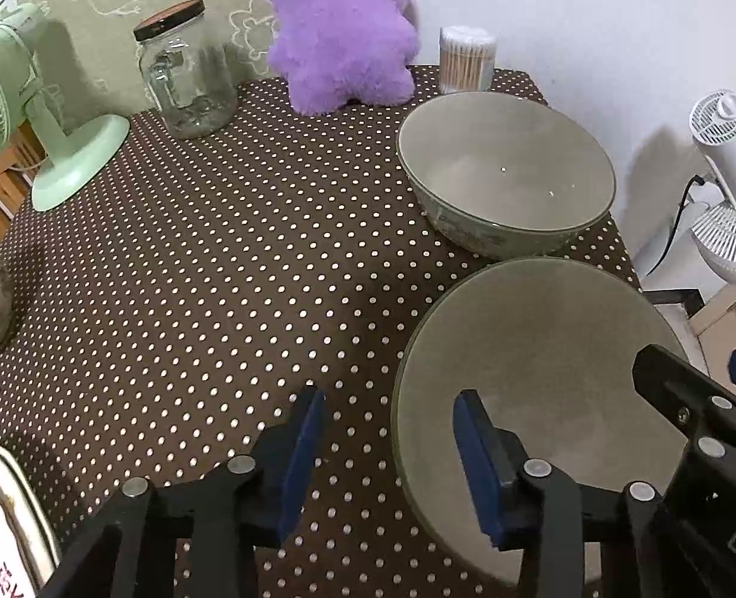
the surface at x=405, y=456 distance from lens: 10.5 cm.
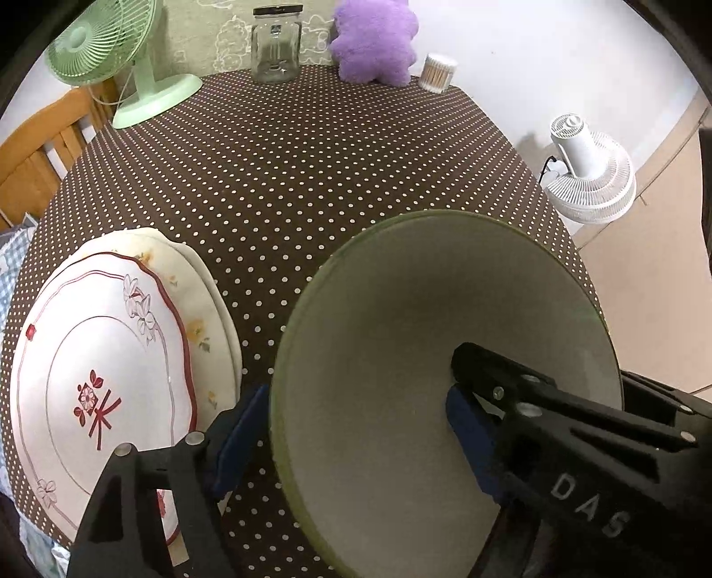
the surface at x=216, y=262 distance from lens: 17.0 cm.
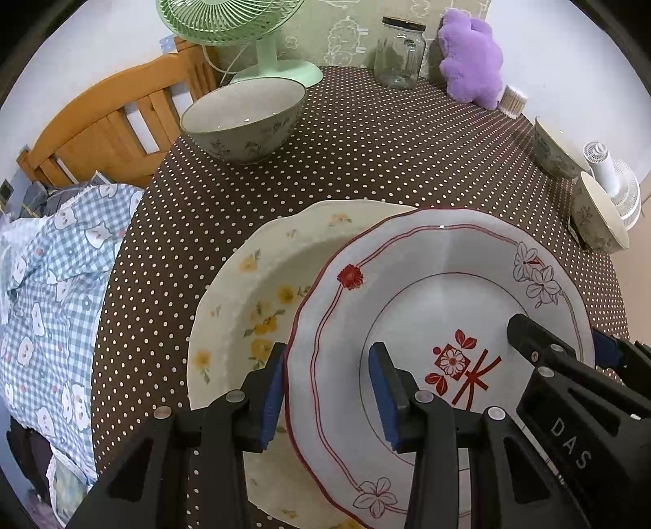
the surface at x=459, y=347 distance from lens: 12.7 cm.
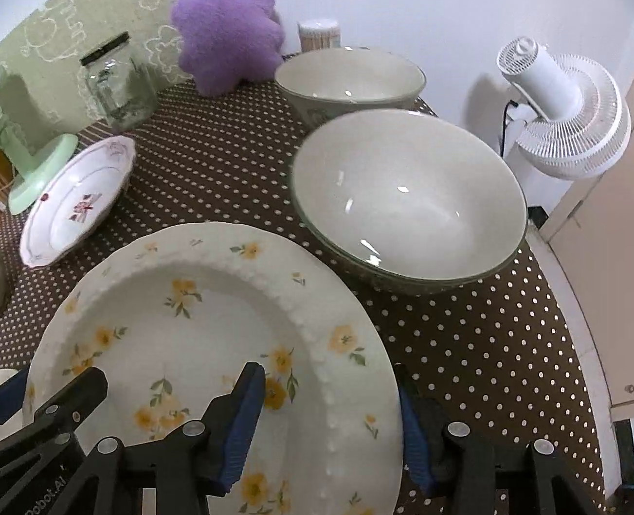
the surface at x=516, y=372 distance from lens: 15.0 cm.
